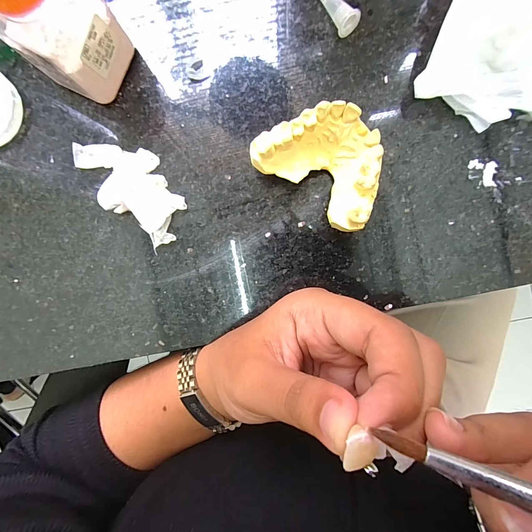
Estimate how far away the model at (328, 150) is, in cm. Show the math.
Edge pixels: (257, 136), (367, 221)
Actual span ≈ 7.5 cm
Apparent span = √((367 − 257)² + (221 − 136)²) = 139 px
Focal length ≈ 300 px
Depth = focal length × actual span ÷ apparent span = 300 × 7.5 ÷ 139 = 16.2 cm
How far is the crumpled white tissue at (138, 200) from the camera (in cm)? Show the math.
Edge pixels: (87, 145), (154, 251)
Actual span ≈ 7.3 cm
Apparent span = √((154 − 87)² + (251 − 145)²) = 125 px
Depth = focal length × actual span ÷ apparent span = 300 × 7.3 ÷ 125 = 17.5 cm
